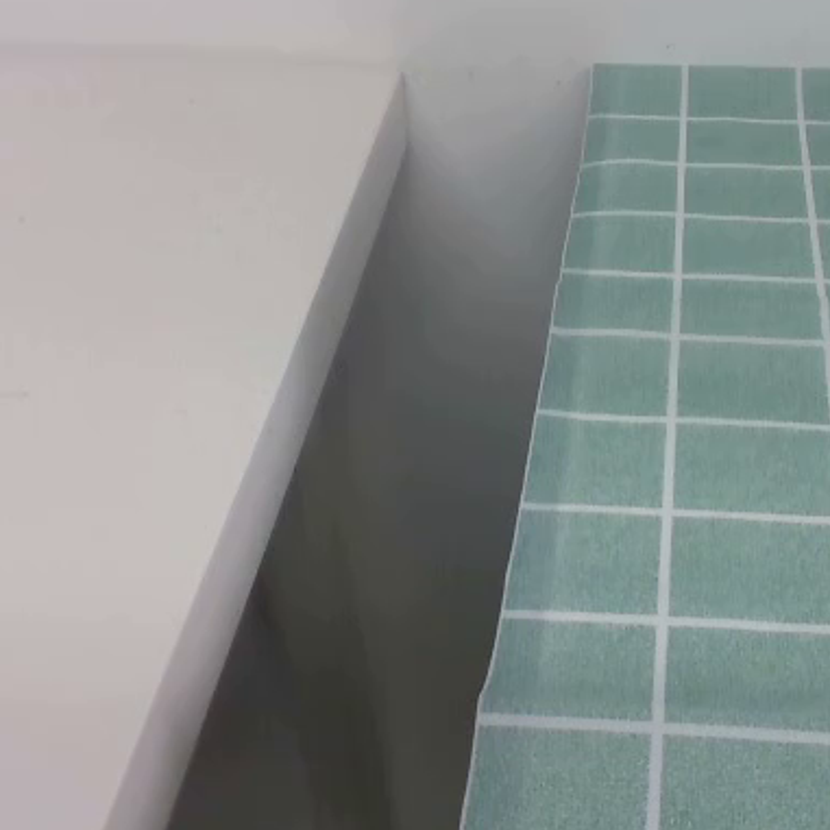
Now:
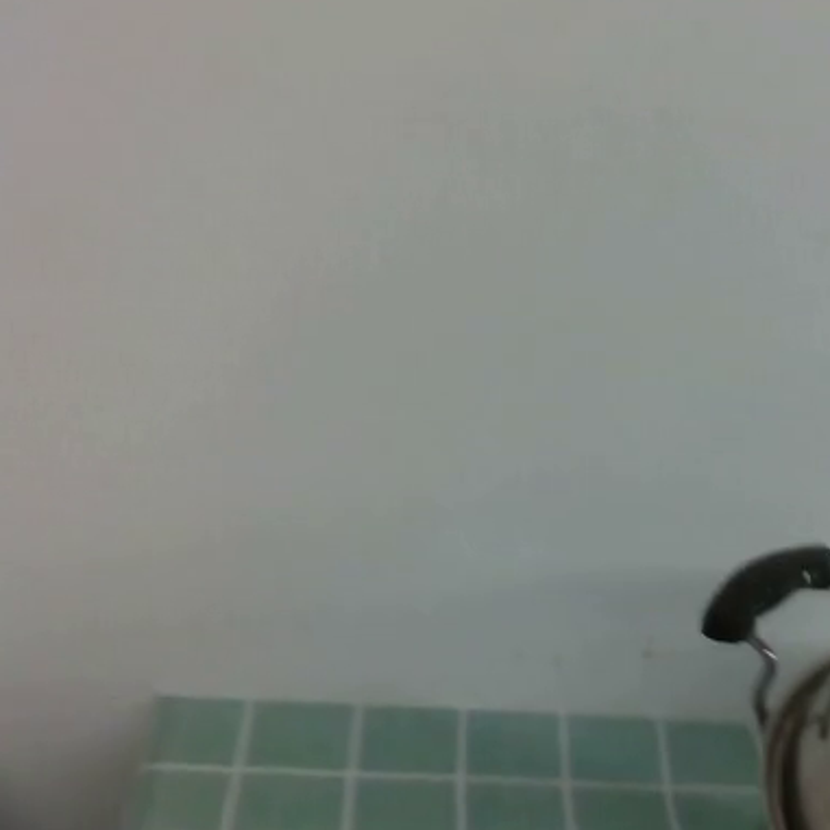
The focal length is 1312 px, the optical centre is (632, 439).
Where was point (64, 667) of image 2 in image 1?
[502, 30]
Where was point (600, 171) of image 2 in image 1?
out of view
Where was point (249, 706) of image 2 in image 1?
[686, 70]
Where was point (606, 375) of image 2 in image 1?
out of view
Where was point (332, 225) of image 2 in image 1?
out of view
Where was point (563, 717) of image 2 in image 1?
out of view
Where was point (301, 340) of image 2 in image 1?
out of view
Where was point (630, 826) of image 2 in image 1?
out of view
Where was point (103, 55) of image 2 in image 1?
out of view
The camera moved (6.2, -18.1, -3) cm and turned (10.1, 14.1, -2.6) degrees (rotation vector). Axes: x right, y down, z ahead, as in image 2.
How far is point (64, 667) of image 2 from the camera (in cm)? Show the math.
In image 1: (502, 30)
Lens distortion: small
Corrected for the turn = (502, 30) rotated by (-10.1, -14.1, 2.6) degrees = (187, 246)
Shift in y = 246 - 667 = -421 px
Pixels from centre = 246 - 439 = -193 px
Depth = (focal length · move down - pixels from centre · move ahead) / shift = (1312 · (-18.1) - (-193) · (-3)) / (-421) = (-23747.2 - 579) / (-421) = -24326.2 / (-421) = 57.8 cm
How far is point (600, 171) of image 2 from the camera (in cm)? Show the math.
In image 1: out of view, so can't triangulate
Estimated depth ≈ 51.1 cm
